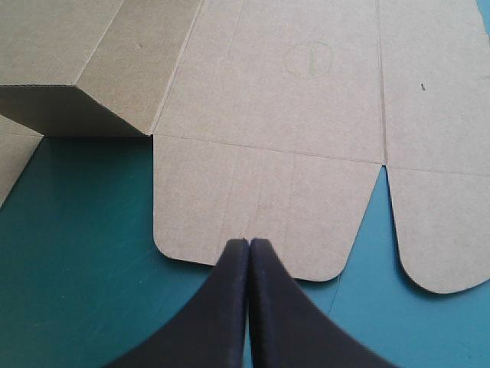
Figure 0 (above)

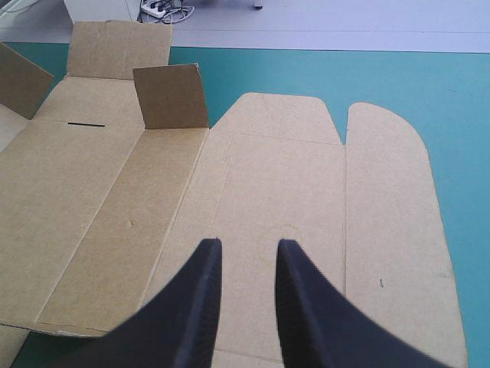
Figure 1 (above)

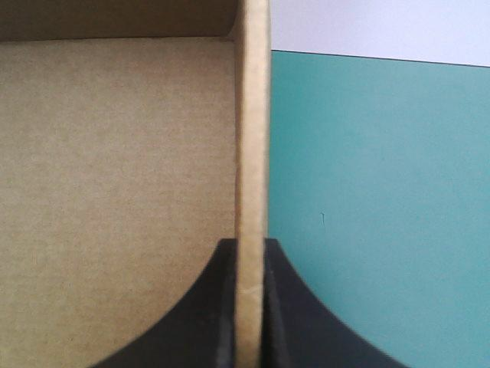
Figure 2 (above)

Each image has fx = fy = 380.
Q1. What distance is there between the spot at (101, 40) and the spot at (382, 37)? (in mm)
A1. 400

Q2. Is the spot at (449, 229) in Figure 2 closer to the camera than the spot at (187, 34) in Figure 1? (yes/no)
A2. Yes

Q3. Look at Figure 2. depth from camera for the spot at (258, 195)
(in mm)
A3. 86

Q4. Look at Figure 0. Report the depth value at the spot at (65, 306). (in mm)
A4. 244

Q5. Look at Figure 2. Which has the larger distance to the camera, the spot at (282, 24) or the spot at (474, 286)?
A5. spot at (282, 24)

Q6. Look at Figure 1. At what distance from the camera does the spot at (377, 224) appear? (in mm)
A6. 409

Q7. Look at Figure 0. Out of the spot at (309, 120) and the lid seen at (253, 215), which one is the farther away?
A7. spot at (309, 120)

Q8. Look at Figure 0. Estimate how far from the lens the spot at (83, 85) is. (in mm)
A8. 359

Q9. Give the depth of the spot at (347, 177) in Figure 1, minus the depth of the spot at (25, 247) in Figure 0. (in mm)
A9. 188

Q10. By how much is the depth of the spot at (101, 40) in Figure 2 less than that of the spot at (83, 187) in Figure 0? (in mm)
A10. 112

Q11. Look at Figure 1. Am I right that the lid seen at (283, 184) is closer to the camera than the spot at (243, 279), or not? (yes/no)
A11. No

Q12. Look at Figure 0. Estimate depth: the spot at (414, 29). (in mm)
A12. 377

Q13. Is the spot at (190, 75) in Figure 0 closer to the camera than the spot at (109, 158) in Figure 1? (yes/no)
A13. Yes

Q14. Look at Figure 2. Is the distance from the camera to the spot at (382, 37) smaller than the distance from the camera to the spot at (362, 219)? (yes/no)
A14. No

